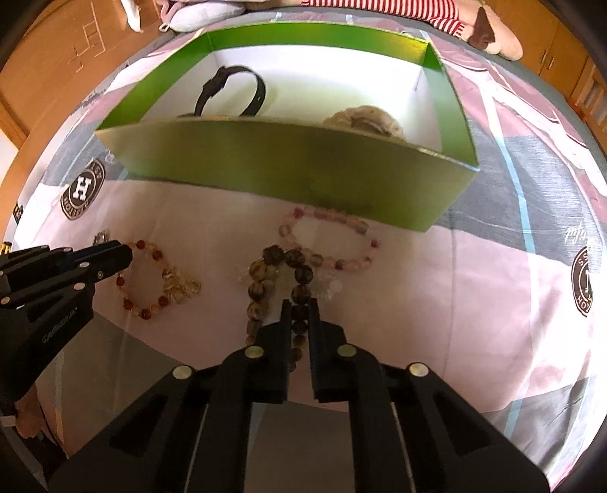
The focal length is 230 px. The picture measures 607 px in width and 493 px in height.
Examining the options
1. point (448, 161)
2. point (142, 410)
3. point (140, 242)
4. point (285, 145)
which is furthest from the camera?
point (140, 242)

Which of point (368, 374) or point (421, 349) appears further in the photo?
point (421, 349)

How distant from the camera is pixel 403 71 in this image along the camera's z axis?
19.1 cm

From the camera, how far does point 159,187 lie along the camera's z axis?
0.18 meters

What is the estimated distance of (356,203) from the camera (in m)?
0.14

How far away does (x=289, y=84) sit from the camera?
22.0cm

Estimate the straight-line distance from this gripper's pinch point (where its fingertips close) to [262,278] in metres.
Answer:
0.03

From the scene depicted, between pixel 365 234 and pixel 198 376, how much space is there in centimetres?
12.6

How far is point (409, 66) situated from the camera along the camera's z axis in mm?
182

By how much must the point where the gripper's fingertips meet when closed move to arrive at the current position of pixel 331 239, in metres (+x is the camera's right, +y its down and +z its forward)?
(0.020, -0.042, 0.021)

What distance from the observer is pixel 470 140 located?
8.7 cm

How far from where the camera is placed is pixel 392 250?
0.14 meters

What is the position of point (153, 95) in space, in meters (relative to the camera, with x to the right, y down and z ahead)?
(-0.153, -0.159, 0.169)

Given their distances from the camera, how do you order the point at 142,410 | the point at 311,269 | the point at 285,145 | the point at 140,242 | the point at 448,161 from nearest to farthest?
the point at 142,410
the point at 448,161
the point at 285,145
the point at 311,269
the point at 140,242

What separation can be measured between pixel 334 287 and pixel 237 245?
6.9 cm

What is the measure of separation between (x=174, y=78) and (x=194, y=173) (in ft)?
0.49

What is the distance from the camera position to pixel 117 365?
0.403ft

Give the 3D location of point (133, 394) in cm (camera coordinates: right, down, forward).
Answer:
(-12.3, 10.9, 11.5)

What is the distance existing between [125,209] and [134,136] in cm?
8.1

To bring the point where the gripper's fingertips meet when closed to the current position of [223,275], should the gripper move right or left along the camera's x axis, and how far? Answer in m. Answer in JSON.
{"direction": "left", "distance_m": 0.051}

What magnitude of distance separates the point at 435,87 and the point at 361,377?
8.60 inches

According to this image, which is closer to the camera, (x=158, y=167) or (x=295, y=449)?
(x=295, y=449)

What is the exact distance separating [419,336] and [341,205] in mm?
97

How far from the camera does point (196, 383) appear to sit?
0.205 ft

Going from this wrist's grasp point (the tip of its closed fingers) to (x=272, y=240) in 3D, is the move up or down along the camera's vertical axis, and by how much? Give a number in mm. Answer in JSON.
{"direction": "up", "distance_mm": 41}

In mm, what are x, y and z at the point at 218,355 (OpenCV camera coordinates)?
(-50, 66, 127)

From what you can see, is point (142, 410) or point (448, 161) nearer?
point (142, 410)
